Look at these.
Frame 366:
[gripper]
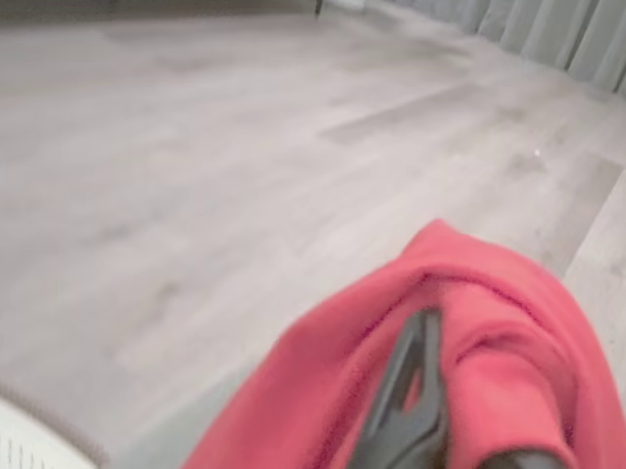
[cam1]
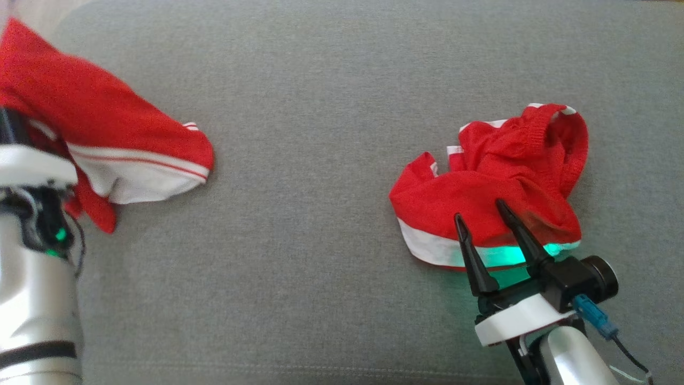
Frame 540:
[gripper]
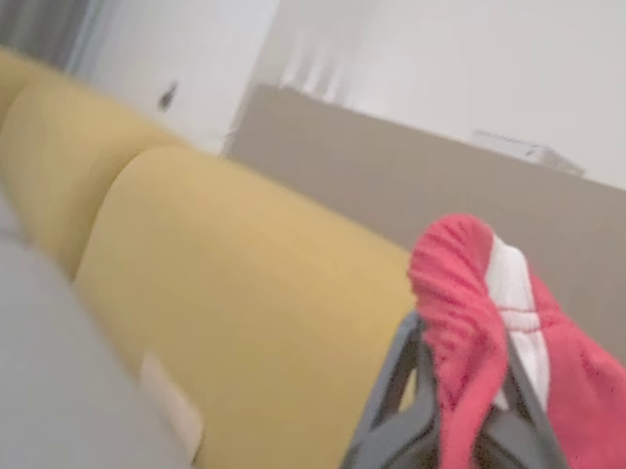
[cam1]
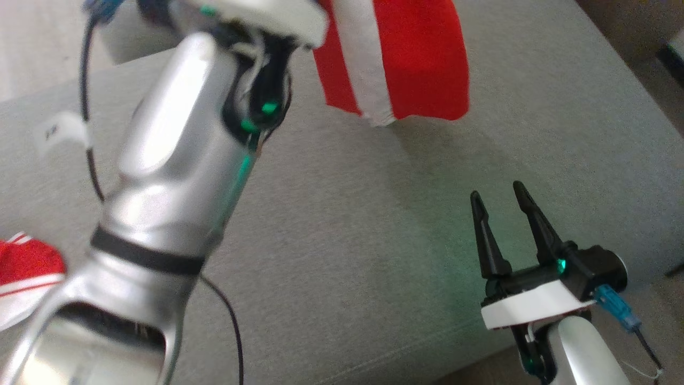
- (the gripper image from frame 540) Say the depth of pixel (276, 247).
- 3.2 feet
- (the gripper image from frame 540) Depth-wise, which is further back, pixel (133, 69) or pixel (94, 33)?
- Pixel (94, 33)
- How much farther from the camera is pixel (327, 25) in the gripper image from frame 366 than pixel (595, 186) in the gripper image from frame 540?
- 6.6 feet
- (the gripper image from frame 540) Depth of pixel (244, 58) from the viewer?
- 6.3 feet
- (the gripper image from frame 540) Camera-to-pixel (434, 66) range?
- 5.5 feet
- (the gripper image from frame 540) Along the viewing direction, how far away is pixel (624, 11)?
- 4.1 feet
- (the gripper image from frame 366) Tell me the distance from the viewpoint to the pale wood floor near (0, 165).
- 4.1 feet
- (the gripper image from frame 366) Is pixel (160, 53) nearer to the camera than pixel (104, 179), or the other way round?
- Pixel (104, 179)
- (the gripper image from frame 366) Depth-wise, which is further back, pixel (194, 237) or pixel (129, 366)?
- Pixel (194, 237)
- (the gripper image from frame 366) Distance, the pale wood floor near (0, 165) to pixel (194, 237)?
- 1.2 feet
